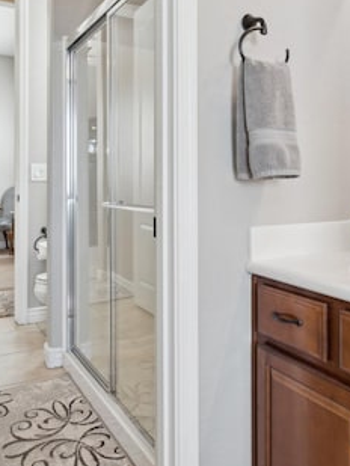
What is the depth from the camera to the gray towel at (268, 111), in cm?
137.0
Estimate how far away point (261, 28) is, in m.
1.427
